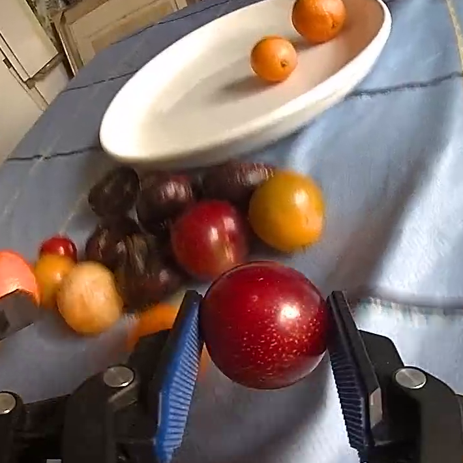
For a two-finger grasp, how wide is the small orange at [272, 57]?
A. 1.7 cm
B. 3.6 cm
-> B
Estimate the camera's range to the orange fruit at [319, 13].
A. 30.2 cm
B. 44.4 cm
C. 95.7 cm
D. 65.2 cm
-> A
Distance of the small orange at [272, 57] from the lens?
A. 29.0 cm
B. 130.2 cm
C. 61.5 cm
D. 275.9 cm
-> A
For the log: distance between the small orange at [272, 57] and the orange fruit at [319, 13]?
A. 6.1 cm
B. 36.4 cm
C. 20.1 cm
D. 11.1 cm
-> A
